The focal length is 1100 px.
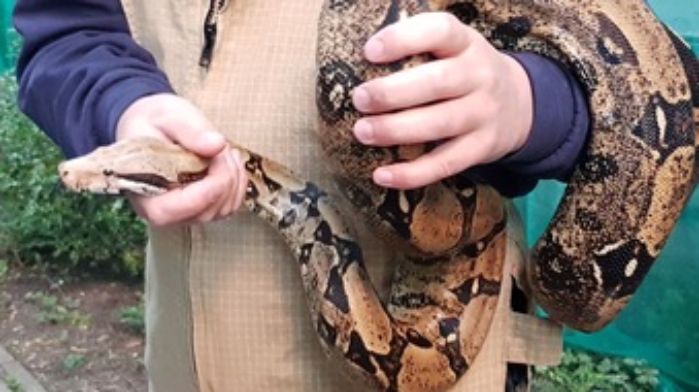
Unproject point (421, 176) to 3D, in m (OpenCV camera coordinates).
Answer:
(0.09, -0.02, 1.35)

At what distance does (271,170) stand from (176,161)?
7.7 inches

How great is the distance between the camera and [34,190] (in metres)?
7.36

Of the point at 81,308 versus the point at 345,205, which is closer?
the point at 345,205

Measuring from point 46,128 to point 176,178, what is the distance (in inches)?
20.4

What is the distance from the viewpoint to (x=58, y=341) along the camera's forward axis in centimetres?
652

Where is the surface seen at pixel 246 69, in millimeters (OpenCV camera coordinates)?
(-158, -195, 1698)

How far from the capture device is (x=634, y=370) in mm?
5333

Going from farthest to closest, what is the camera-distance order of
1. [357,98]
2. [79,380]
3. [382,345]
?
[79,380] → [382,345] → [357,98]

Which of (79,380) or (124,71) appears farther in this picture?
(79,380)

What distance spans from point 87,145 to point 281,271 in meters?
0.39

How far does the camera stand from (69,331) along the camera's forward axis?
262 inches

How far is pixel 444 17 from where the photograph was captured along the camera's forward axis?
132 centimetres

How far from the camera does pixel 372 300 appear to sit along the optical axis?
1.78m

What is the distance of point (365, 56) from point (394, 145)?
12 cm

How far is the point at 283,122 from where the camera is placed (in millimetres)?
1696

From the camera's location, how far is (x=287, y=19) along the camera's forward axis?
1.68 meters

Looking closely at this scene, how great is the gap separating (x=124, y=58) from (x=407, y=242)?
0.58 metres

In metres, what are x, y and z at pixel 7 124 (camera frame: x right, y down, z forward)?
(-2.57, -0.54, 8.35)

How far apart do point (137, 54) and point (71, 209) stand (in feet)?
18.1

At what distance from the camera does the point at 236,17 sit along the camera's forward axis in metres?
1.70

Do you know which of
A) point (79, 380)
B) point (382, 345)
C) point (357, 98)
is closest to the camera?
point (357, 98)

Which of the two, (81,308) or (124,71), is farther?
(81,308)
